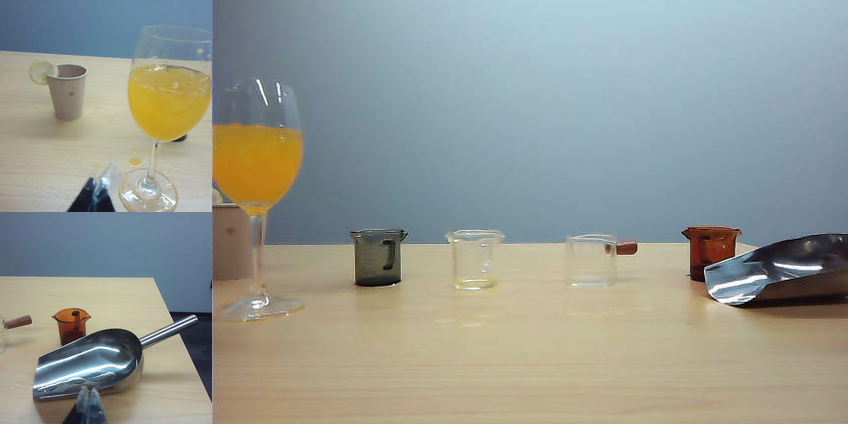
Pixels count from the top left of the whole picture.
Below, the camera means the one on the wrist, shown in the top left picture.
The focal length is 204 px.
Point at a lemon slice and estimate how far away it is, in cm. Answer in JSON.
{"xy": [41, 71], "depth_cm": 35.1}
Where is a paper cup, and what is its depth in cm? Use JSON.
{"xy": [68, 91], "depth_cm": 36.2}
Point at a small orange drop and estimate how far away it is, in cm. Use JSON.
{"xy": [135, 162], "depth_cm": 31.6}
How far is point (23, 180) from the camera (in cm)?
27.6
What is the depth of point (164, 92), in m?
0.160
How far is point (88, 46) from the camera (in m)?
0.761
